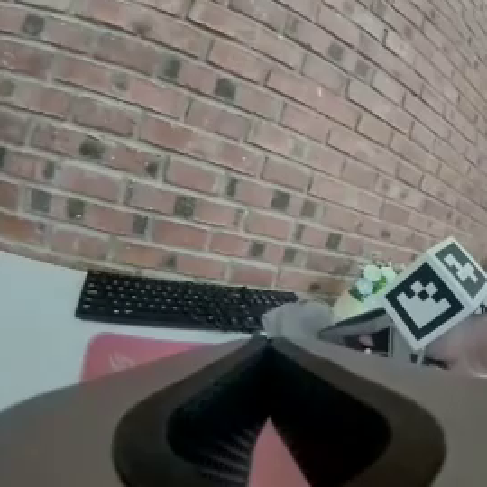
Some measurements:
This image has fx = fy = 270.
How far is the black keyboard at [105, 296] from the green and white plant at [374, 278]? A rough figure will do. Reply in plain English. About 495 millimeters, straight-line.
